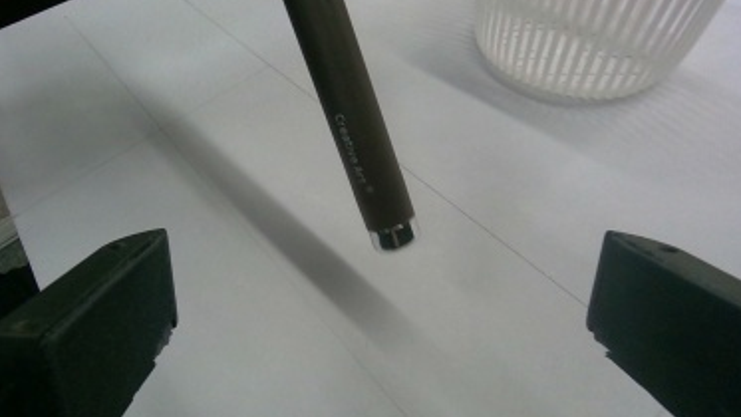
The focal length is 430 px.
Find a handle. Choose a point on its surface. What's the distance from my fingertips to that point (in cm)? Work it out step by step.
Where the fingertips would meet: at (375, 249), depth ~ 11.2 cm
Handle: at (358, 147), depth ~ 14.4 cm
Forward = object depth - fingertip depth = 14.4 - 11.2 = 3.2 cm
Right of the fingertips ~ -0.3 cm
Down from the fingertips ~ -3.2 cm
Distance = sqrt(forward**2 + right**2 + down**2) = sqrt(3.2**2 + (-0.3)**2 + (-3.2)**2) = 4.5 cm
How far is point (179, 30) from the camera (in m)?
0.367
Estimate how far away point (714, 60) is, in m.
0.265
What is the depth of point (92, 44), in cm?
37.1
